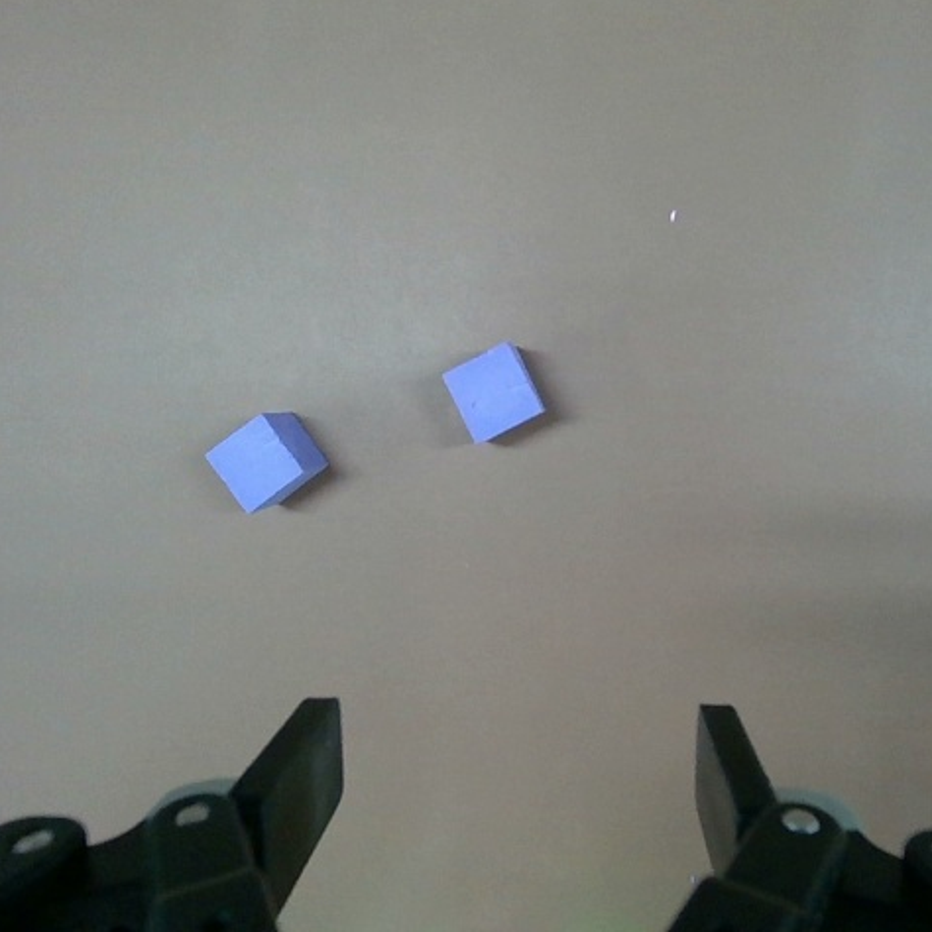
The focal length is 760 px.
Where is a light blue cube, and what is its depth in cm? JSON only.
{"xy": [270, 455], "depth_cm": 61.0}
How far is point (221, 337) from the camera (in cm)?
66.0
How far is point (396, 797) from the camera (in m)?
0.694
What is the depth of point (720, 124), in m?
0.632
